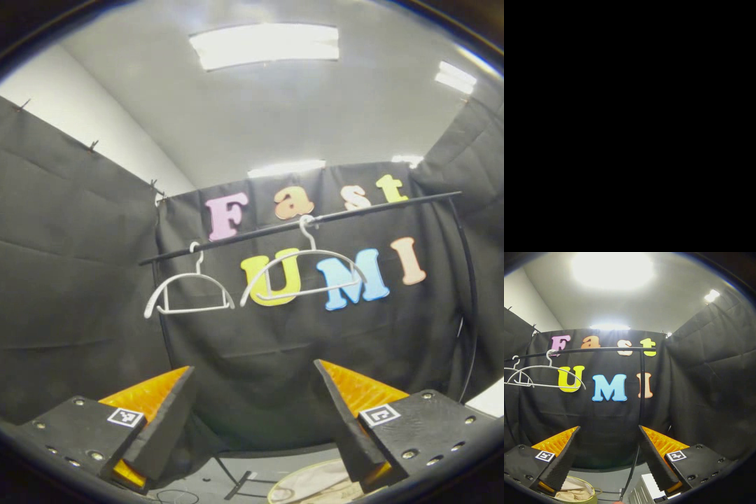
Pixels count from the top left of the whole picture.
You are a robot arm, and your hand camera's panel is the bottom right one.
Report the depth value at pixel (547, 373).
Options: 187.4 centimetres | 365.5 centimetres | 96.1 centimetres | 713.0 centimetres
96.1 centimetres
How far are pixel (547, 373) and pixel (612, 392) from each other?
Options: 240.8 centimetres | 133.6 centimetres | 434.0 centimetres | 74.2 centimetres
74.2 centimetres
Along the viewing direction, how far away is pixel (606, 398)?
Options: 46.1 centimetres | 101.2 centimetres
101.2 centimetres
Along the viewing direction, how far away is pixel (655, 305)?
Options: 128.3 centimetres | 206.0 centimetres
206.0 centimetres
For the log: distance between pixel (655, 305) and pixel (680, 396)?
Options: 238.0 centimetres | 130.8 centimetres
238.0 centimetres
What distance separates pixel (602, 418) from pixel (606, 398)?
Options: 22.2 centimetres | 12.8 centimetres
22.2 centimetres
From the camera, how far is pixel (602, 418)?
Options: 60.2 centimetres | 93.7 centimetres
93.7 centimetres
